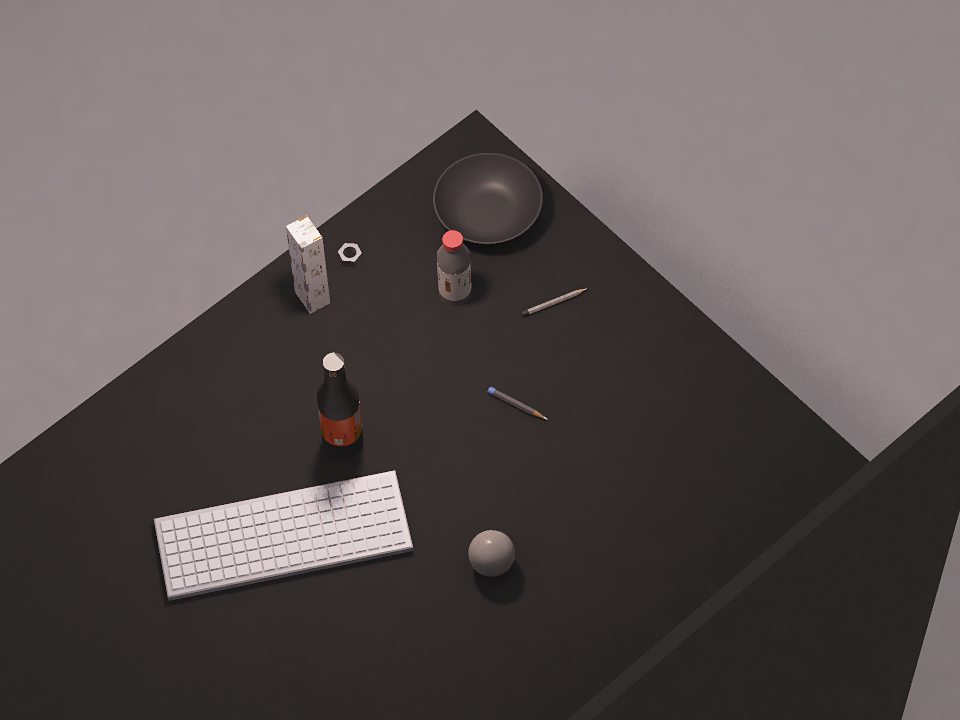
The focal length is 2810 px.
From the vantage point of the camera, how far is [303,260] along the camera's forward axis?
4.14 m

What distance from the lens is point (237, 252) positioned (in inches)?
212.19

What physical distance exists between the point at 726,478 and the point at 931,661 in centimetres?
98.6

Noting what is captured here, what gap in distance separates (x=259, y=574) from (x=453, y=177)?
728mm

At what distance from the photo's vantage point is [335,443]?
4.10 meters

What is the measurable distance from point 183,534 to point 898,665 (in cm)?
115.1

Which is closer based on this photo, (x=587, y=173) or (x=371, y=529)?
(x=371, y=529)

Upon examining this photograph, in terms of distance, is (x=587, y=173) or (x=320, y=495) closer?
(x=320, y=495)

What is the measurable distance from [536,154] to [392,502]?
5.091 feet

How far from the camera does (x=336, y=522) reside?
407.1 cm

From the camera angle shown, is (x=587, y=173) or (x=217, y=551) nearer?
(x=217, y=551)

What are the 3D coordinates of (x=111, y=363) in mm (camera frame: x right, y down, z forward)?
(-690, 7, 5268)

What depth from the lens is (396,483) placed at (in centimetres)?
410.5

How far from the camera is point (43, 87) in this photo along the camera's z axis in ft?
18.36

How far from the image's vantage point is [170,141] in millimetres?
5525

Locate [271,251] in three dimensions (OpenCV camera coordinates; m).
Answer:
(-0.399, -0.208, 5.389)

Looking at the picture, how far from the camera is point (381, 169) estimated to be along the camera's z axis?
548.2 cm

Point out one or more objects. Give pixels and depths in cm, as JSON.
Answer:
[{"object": "keyboard", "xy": [282, 535], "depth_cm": 406.5}, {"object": "pencil", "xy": [514, 402], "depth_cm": 417.6}]
